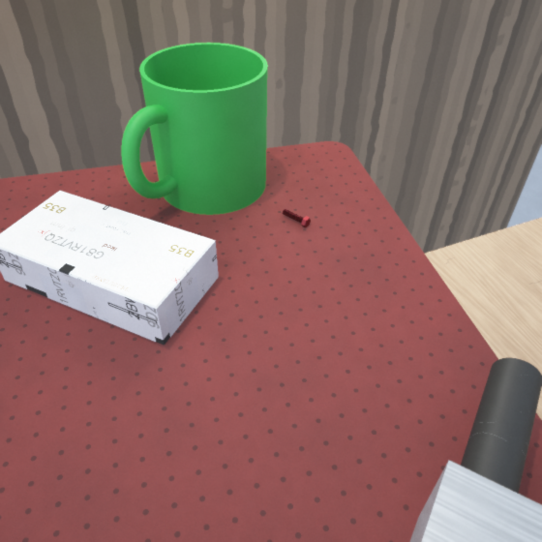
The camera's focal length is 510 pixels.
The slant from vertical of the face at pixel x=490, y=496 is 90°.
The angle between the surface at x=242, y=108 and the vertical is 0°.
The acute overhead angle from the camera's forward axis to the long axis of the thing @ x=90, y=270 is 65°.
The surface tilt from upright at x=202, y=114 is 0°.
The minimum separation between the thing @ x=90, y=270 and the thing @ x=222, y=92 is 1.7 cm.
